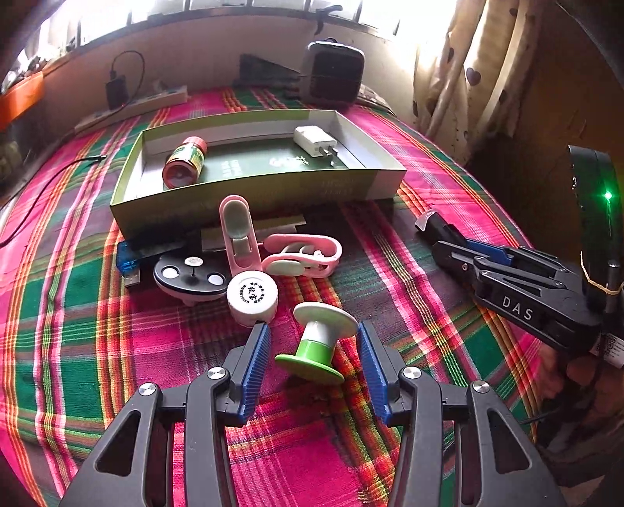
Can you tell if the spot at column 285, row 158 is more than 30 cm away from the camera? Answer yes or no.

no

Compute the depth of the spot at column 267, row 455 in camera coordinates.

8.8 cm

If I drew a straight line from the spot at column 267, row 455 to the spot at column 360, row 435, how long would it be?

4.8 cm

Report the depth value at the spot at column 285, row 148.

24.5 cm

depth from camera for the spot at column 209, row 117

21.2 cm

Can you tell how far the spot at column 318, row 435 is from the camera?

9.8 cm

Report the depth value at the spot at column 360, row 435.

10.0 cm

